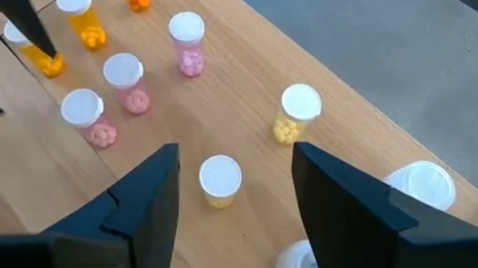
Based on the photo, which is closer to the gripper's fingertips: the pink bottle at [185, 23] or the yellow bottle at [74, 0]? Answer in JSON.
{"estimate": "pink bottle"}
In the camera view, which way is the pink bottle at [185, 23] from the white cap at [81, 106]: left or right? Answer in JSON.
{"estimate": "right"}
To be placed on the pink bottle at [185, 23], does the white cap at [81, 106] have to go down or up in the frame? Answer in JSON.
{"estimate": "up"}
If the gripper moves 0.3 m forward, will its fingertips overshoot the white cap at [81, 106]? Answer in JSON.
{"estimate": true}
